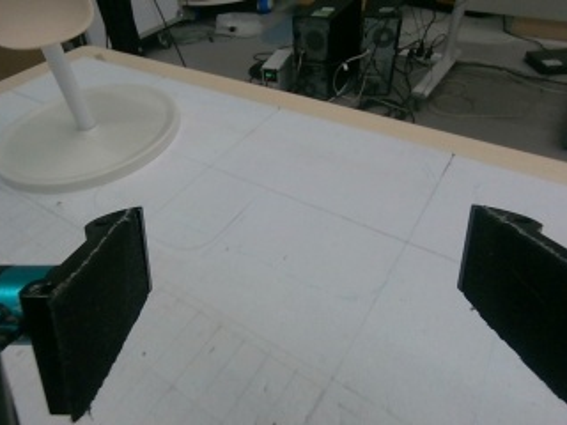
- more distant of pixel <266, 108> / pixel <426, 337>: Pixel <266, 108>
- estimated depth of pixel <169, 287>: 0.28 metres
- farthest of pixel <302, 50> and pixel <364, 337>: Pixel <302, 50>
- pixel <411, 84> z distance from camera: 1.83 metres
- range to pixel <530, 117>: 1.60 metres
